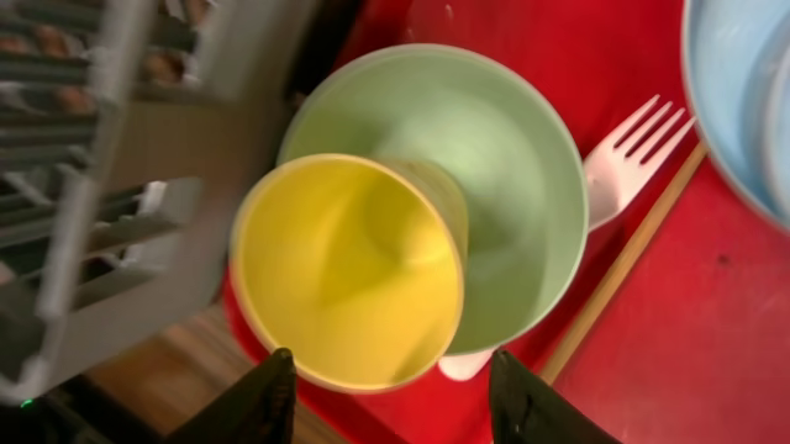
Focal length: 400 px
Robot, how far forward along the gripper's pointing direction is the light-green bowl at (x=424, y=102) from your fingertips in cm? 9.4 centimetres
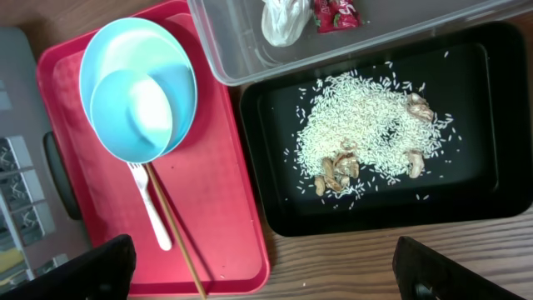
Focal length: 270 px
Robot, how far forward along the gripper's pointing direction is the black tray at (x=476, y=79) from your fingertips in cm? 21.2 centimetres
